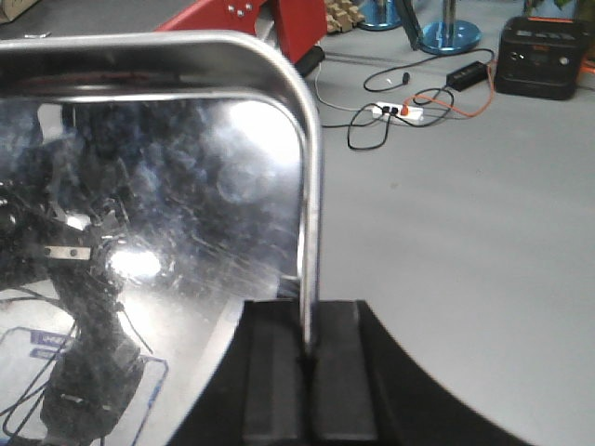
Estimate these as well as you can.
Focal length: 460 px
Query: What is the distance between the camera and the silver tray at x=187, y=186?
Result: About 17.4 centimeters.
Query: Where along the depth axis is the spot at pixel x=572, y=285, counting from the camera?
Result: About 126.7 centimeters.
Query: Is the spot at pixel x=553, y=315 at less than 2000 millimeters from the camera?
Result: Yes.
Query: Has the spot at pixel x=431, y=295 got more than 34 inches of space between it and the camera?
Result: Yes.
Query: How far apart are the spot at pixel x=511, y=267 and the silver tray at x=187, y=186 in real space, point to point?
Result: About 138.1 centimeters.
